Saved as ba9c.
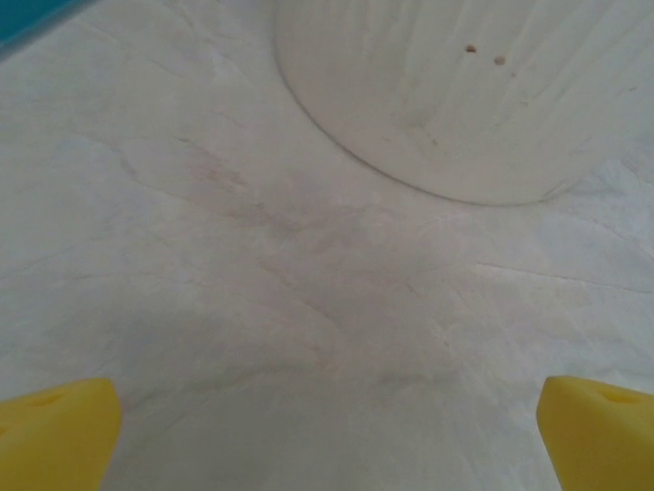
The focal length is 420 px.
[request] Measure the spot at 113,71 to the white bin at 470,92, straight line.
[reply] 0.173 m.
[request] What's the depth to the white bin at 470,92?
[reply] 0.157 m.
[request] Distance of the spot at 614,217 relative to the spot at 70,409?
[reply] 0.271 m.
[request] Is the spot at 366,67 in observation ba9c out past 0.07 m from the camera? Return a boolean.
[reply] True
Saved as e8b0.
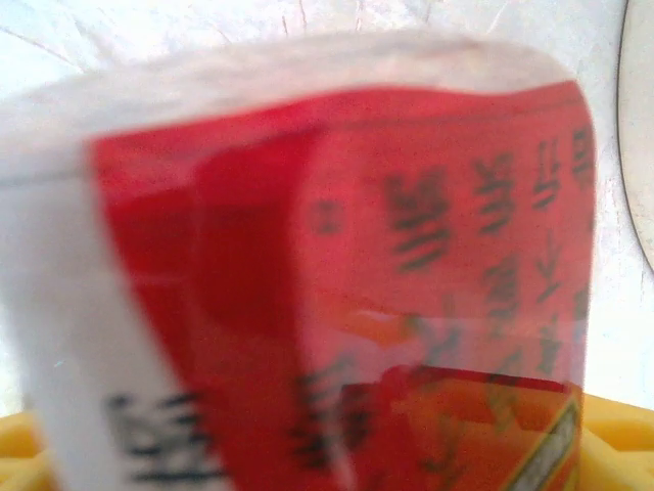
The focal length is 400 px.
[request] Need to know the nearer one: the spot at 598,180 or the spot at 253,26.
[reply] The spot at 253,26.
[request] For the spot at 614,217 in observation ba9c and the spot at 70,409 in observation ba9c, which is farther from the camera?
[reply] The spot at 614,217 in observation ba9c.
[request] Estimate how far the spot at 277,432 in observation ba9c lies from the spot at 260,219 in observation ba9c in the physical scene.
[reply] 0.087 m.
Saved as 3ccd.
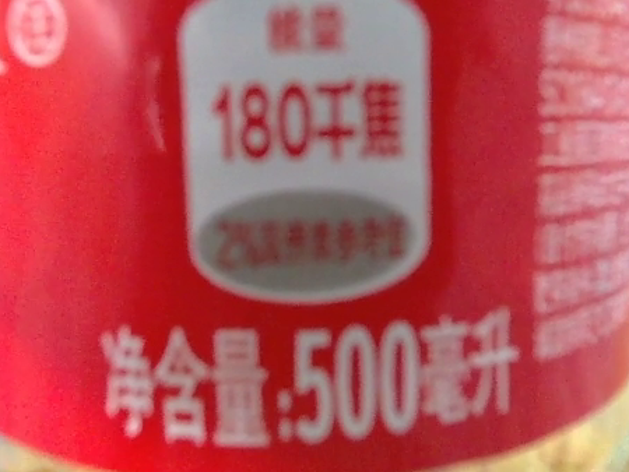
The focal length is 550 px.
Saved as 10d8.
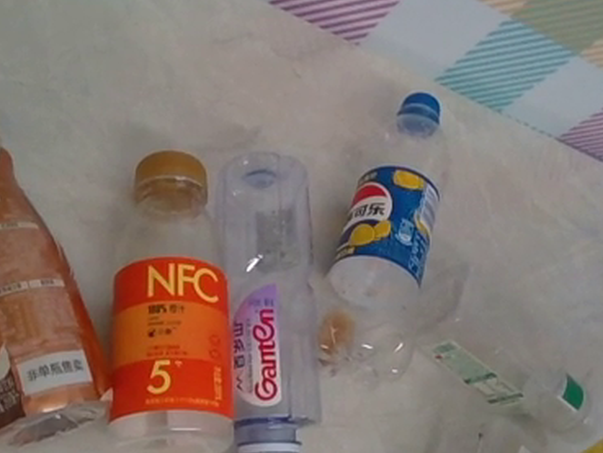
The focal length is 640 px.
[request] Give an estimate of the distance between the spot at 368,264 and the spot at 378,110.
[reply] 0.187 m.
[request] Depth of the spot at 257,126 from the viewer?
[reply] 0.448 m.
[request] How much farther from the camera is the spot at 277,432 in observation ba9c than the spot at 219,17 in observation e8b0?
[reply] 0.061 m.
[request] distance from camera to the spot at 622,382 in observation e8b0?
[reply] 0.155 m.
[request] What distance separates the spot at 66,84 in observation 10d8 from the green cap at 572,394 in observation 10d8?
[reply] 0.389 m.
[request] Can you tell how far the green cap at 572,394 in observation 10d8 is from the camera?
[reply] 0.445 m.
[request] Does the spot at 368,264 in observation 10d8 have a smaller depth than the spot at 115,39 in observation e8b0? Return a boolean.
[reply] False
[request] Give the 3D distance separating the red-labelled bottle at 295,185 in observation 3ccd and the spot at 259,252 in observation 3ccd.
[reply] 0.007 m.
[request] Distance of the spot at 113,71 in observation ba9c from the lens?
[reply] 0.209 m.
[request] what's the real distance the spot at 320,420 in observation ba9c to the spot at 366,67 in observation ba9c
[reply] 0.139 m.
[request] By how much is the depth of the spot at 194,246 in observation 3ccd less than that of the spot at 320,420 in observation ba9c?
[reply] 0.096 m.
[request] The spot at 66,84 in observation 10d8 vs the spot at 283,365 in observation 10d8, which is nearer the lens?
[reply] The spot at 283,365 in observation 10d8.
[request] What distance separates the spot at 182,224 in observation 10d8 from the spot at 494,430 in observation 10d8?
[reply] 0.279 m.
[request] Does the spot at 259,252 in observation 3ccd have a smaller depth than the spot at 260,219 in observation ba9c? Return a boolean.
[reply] True
